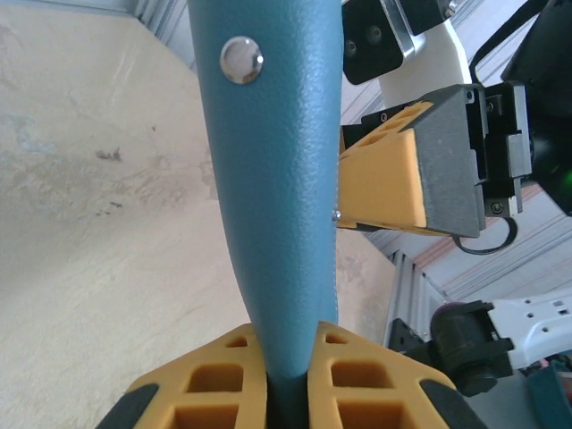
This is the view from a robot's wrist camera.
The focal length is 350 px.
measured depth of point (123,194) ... 389 millimeters
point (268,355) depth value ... 65 millimeters
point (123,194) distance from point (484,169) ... 357 millimeters
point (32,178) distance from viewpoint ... 333 millimeters
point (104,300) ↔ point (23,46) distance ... 362 millimeters
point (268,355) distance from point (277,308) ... 11 millimeters
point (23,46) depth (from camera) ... 438 millimeters
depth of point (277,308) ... 61 millimeters
